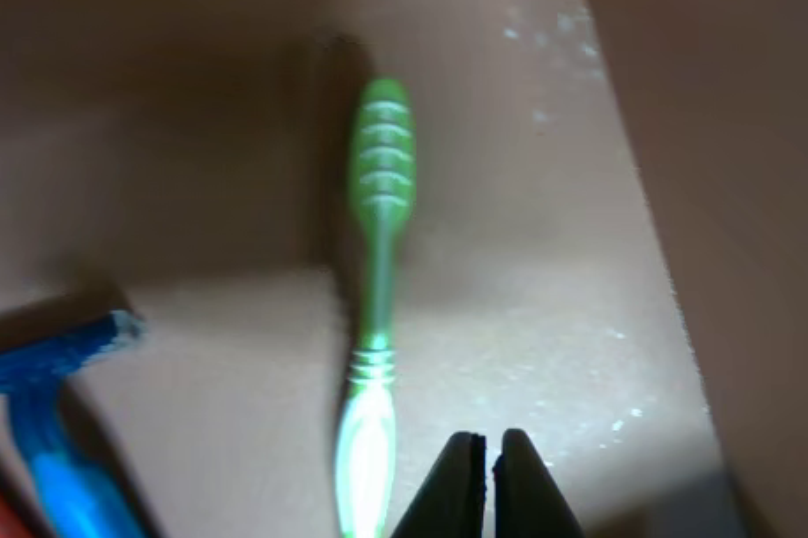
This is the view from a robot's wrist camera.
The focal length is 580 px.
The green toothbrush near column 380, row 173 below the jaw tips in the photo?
No.
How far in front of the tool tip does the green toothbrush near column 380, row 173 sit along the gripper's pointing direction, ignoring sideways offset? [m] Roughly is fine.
0.04 m in the pointing direction.
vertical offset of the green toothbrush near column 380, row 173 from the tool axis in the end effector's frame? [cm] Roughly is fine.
Go 4 cm up.
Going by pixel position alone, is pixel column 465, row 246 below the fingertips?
No.
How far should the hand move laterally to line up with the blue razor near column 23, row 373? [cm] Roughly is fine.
From here, 9 cm to the left.
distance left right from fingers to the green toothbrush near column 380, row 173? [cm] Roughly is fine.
Maybe 2 cm to the left.
